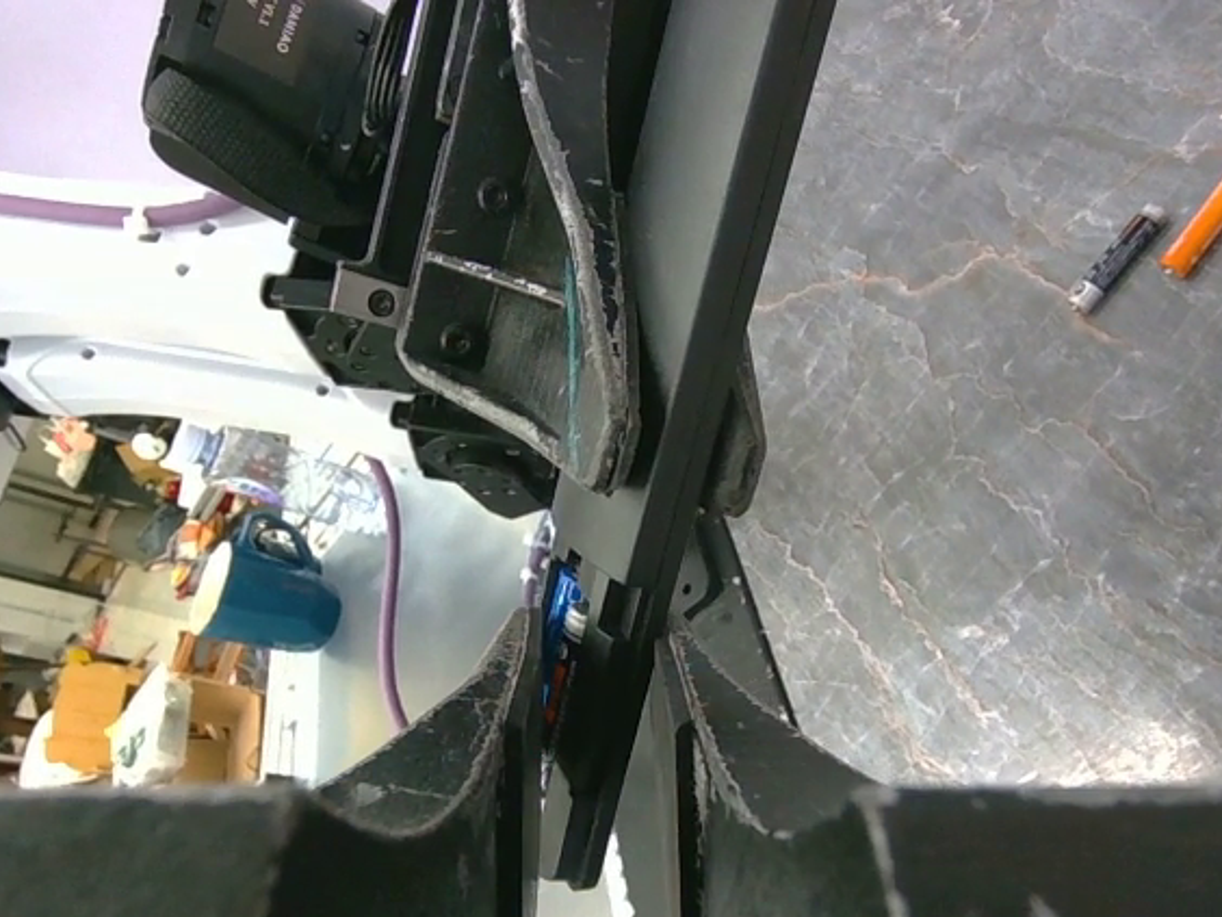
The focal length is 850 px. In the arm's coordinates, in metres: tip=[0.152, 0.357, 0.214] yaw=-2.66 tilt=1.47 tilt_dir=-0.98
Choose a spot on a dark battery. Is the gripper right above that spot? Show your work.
Dark battery: pixel (1114, 259)
Where the gripper would land: (598, 625)
Gap right in the picture ≈ 0.072 m
Gap up in the picture ≈ 0.180 m
Picture right, in the arm's axes = (cos(yaw), sin(yaw)) = (cos(-2.66), sin(-2.66)) = (-0.886, -0.463)
Picture up, in the arm's axes = (-sin(yaw), cos(yaw)) = (0.463, -0.886)
Move = gap right × picture right + gap up × picture up = 0.072 × (-0.886, -0.463) + 0.180 × (0.463, -0.886) = (0.020, -0.193) m
New position = tip + move = (0.152, 0.357) + (0.020, -0.193) = (0.172, 0.164) m
Length of the move = √(0.020² + (-0.193)²) = 0.194 m
Lined up (within 0.02 m)? 0.194 ≥ 0.02, so no
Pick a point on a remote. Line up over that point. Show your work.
Remote: pixel (685, 415)
Where the gripper would land: (598, 625)
Gap right in the picture ≈ 0.040 m
Gap up in the picture ≈ 0.013 m
Picture right, in the arm's axes = (cos(yaw), sin(yaw)) = (cos(-2.66), sin(-2.66)) = (-0.886, -0.463)
Picture up, in the arm's axes = (-sin(yaw), cos(yaw)) = (0.463, -0.886)
Move = gap right × picture right + gap up × picture up = 0.040 × (-0.886, -0.463) + 0.013 × (0.463, -0.886) = (-0.029, -0.030) m
New position = tip + move = (0.152, 0.357) + (-0.029, -0.030) = (0.123, 0.327) m
Length of the move = √((-0.029)² + (-0.030)²) = 0.042 m
Lined up before the move (within 0.02 m)? 0.042 ≥ 0.02, so no
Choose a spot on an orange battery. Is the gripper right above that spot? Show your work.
Orange battery: pixel (1216, 211)
Where the gripper would land: (598, 625)
Gap right in the picture ≈ 0.104 m
Gap up in the picture ≈ 0.176 m
Picture right, in the arm's axes = (cos(yaw), sin(yaw)) = (cos(-2.66), sin(-2.66)) = (-0.886, -0.463)
Picture up, in the arm's axes = (-sin(yaw), cos(yaw)) = (0.463, -0.886)
Move = gap right × picture right + gap up × picture up = 0.104 × (-0.886, -0.463) + 0.176 × (0.463, -0.886) = (-0.011, -0.204) m
New position = tip + move = (0.152, 0.357) + (-0.011, -0.204) = (0.141, 0.153) m
Length of the move = √((-0.011)² + (-0.204)²) = 0.204 m
Lined up (within 0.02 m)? 0.204 ≥ 0.02, so no
